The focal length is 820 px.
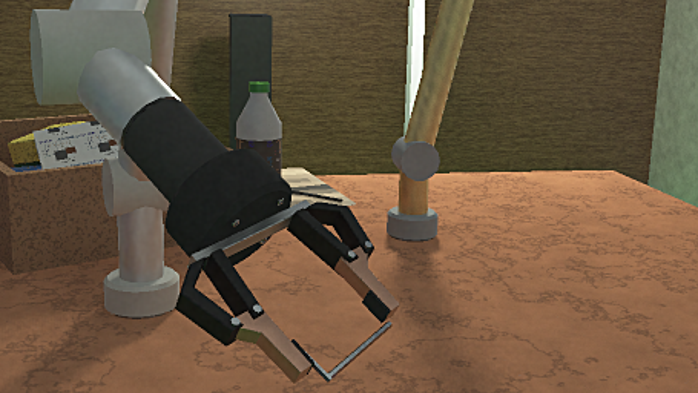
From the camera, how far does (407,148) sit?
1.109m

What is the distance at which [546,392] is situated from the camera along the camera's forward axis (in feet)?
2.395

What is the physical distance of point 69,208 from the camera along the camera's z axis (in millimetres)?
996

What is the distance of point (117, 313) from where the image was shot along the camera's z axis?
0.857m

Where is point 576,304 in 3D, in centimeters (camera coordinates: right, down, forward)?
(25.3, 12.0, 93.2)

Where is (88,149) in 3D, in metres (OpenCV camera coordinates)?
(-0.367, -0.066, 1.152)

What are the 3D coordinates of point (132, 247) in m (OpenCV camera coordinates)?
(-0.224, 0.053, 0.853)

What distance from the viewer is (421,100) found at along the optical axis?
111.3 centimetres

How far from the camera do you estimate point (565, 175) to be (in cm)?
157.2

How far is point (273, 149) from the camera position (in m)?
1.209

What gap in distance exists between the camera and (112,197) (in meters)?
0.825

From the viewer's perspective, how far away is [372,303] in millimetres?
467

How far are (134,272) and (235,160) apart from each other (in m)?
0.444
